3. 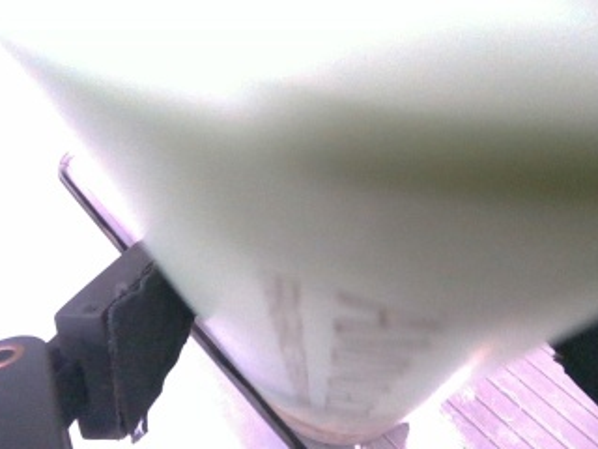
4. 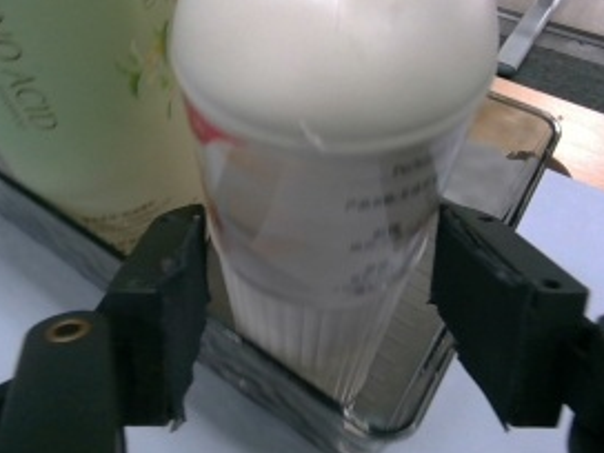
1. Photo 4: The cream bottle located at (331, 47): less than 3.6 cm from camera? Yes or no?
no
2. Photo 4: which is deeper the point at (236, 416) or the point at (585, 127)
the point at (585, 127)
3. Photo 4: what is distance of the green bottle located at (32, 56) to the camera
12.6 cm
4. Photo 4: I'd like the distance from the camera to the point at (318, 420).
16.1 cm
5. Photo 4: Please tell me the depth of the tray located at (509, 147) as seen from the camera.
23.0 cm
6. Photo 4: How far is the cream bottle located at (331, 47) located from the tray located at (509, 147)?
18.3 cm
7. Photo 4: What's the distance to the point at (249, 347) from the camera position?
14.9 cm
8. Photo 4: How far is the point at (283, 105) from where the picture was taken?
8.1 cm
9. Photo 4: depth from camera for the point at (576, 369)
7.5 cm
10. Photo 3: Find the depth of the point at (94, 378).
6.8 cm
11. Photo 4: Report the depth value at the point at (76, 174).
16.4 cm
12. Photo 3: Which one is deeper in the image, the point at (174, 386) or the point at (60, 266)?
the point at (60, 266)
